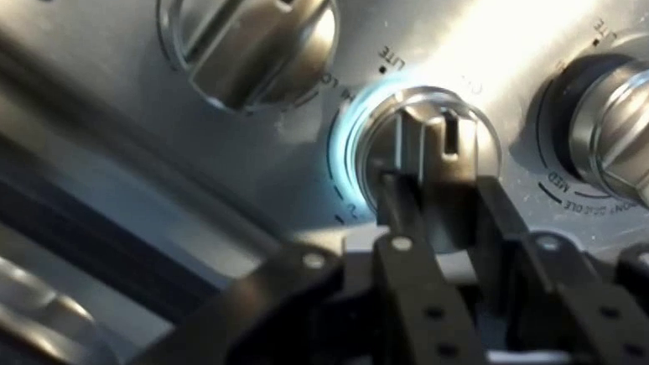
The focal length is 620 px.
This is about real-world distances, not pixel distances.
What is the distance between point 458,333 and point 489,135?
0.09 meters

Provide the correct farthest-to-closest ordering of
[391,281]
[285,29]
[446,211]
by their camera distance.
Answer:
[446,211], [285,29], [391,281]

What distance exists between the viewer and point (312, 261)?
0.12 metres

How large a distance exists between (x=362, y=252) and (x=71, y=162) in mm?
125

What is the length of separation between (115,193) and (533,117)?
14.4 centimetres

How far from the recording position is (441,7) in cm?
17.7

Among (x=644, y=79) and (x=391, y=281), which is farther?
(x=644, y=79)

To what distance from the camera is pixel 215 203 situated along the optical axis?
8.84 inches

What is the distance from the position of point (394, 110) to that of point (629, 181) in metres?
0.07

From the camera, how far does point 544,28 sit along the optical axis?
183 millimetres

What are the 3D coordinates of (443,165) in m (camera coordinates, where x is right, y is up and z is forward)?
(0.031, 0.004, 0.161)

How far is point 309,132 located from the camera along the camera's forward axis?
0.611 ft

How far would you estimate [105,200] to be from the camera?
219mm

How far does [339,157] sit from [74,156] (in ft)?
0.31

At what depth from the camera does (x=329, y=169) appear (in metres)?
0.19

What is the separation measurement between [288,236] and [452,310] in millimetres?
106

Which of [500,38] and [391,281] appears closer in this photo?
[391,281]

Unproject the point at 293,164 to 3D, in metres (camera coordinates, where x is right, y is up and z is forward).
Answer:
(-0.010, 0.006, 0.190)

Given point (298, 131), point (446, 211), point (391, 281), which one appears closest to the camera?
point (391, 281)

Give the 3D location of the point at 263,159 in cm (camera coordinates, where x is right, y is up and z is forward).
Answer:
(-1.9, 0.7, 18.8)

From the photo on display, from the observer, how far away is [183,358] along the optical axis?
0.10 metres

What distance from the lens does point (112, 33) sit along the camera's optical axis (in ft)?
0.55

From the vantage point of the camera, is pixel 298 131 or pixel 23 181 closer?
pixel 23 181
